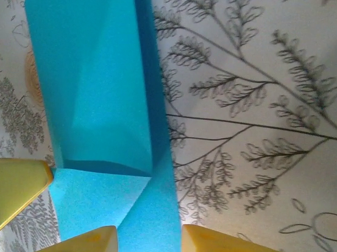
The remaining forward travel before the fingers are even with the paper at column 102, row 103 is 5 centimetres.
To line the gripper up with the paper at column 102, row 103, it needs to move 2 centimetres to the left.
